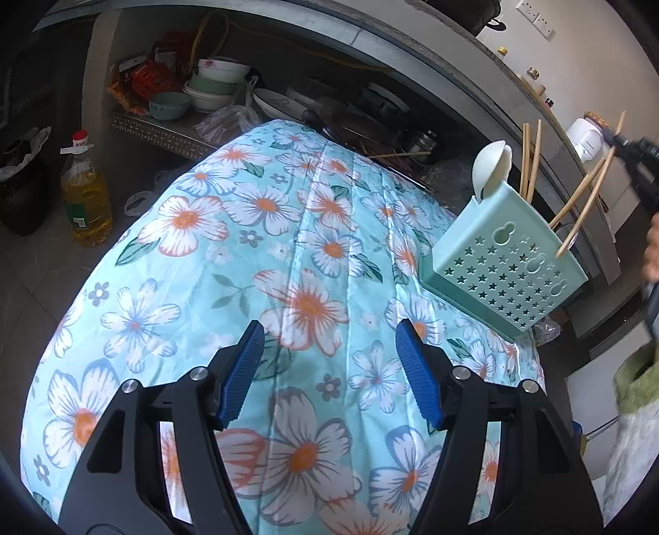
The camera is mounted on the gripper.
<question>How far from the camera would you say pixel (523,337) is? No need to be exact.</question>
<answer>31 cm</answer>
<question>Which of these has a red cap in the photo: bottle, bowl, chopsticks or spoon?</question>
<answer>Bottle</answer>
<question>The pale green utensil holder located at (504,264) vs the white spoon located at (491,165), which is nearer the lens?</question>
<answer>the white spoon</answer>
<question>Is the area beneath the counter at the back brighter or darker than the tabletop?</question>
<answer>It is darker than the tabletop.</answer>
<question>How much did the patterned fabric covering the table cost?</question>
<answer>The photo can't tell us what the fabric cost.</answer>
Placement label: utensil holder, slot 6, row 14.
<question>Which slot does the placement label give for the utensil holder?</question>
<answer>Slot 6</answer>
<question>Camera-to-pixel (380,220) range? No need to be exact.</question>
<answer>29 cm</answer>
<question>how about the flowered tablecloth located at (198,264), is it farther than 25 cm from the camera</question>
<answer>no</answer>
